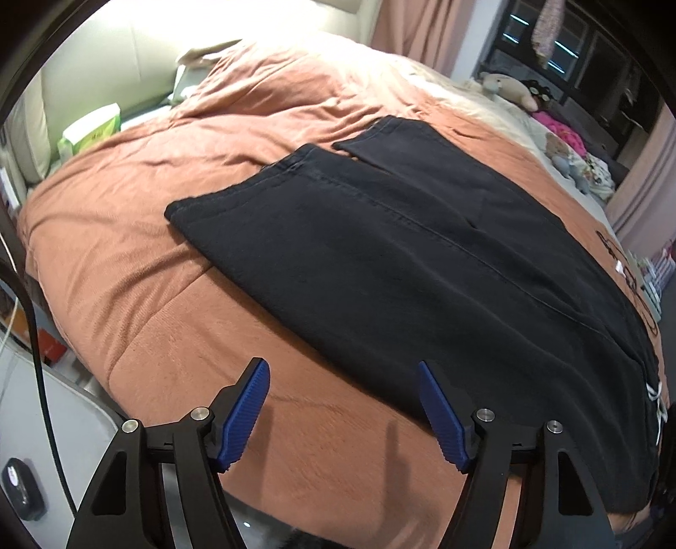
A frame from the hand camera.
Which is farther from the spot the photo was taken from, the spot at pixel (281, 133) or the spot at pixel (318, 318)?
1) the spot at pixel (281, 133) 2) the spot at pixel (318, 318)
1

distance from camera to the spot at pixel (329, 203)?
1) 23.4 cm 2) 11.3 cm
1

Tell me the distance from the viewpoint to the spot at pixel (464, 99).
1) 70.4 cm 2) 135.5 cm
1

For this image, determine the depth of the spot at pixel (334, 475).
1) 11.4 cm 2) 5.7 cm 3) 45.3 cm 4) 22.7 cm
1

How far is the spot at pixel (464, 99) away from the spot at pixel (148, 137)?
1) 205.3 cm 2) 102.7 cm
2

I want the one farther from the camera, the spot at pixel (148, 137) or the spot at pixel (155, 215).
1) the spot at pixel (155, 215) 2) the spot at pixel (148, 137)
2

